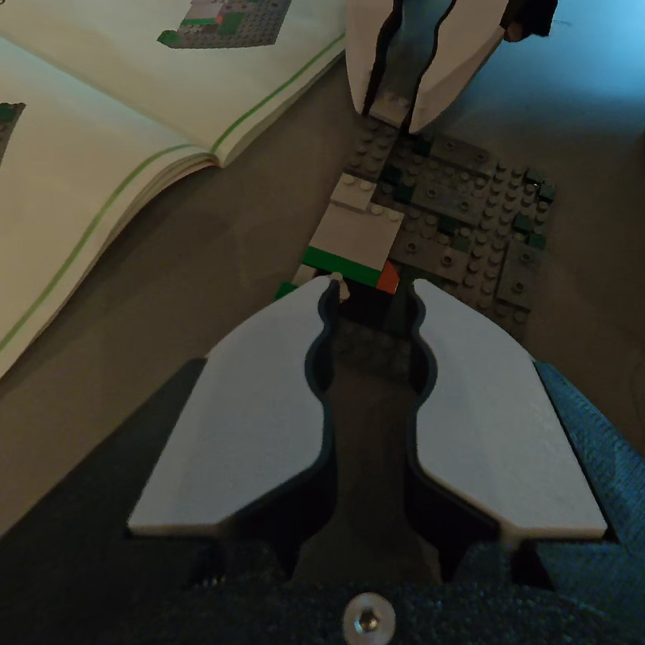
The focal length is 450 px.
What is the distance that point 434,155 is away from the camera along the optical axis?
0.209m

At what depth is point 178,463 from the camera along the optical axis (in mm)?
75

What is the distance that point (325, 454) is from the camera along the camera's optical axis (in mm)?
74

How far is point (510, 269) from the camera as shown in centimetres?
18.5

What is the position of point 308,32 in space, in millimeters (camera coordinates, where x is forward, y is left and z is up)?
(249, 5, 162)

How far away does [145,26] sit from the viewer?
0.800 feet

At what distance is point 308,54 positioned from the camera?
0.793ft

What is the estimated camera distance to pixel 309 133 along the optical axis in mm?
222

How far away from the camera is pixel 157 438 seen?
8.0 centimetres

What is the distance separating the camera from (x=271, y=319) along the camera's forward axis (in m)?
0.108

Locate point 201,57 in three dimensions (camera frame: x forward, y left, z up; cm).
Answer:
(23.5, 5.8, 13.5)

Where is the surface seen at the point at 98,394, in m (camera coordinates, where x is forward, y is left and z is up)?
(0.166, 0.075, -0.024)
